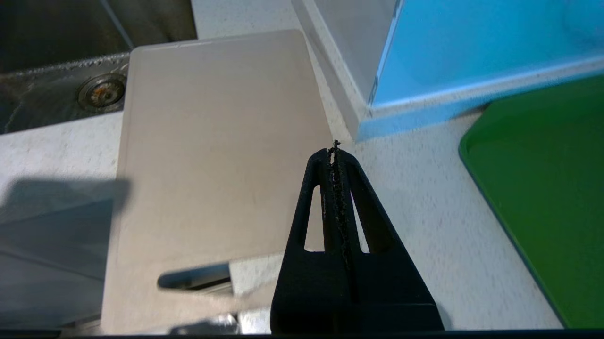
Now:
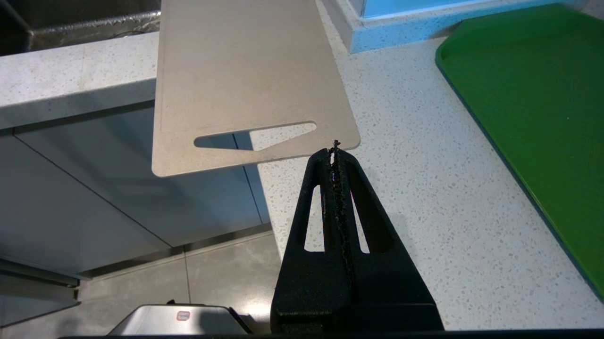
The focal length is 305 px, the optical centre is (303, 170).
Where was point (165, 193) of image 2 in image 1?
hidden
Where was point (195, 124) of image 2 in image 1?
[161, 253]
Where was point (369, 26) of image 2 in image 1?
[379, 116]
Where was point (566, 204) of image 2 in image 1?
out of view
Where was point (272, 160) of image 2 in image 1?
[256, 309]
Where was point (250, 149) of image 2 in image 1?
[229, 286]
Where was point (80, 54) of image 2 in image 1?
[24, 146]
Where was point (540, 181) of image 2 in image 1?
out of view
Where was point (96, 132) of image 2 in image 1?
[51, 228]
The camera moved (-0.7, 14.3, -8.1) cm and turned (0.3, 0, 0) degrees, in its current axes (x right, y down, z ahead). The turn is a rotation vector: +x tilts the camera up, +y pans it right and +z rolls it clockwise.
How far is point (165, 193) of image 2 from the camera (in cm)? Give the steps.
Same point in image 1: hidden, so can't triangulate
Depth ≈ 72.7 cm
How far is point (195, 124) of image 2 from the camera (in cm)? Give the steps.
Same point in image 1: (161, 253)
Lens distortion: small
Corrected for the turn = (161, 253) rotated by (-0.3, 0, 0) degrees = (161, 255)
Parallax in y = 255 - 124 = 131 px
Pixels from centre = 255 - 170 = 85 px
Depth = (focal length × move down - pixels from centre × move ahead) / parallax = (305 × 14.3 - 85 × (-8.1)) / 131 = (4361.5 - (-688.5)) / 131 = 5050 / 131 = 38.5 cm
